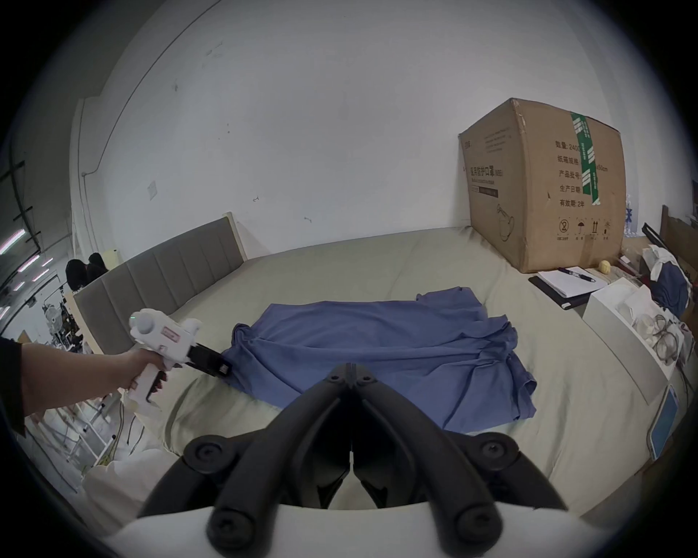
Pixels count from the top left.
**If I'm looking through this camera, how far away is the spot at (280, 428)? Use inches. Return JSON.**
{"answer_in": 2.2}

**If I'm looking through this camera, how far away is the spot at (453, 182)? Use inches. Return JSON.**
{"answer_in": 38.8}

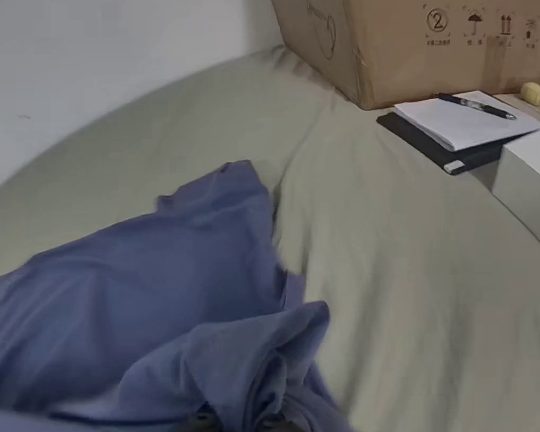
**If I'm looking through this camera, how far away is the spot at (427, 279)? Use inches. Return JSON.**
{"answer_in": 9.5}

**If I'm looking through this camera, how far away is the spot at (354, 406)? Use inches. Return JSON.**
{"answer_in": 7.1}

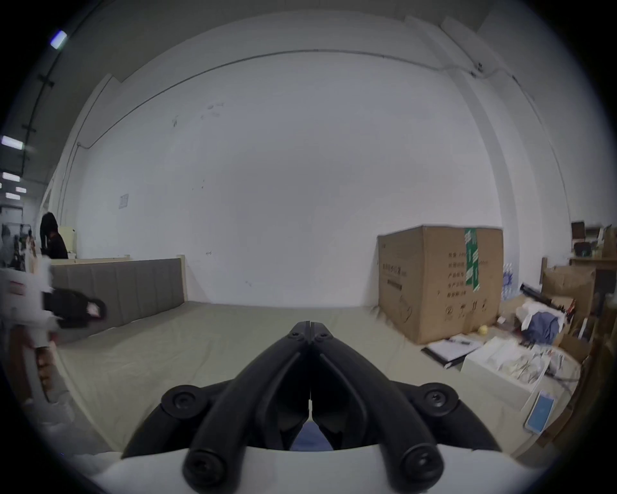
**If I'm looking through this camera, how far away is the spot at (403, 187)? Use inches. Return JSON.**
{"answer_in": 48.7}

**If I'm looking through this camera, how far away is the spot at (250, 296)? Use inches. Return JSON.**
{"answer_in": 50.6}

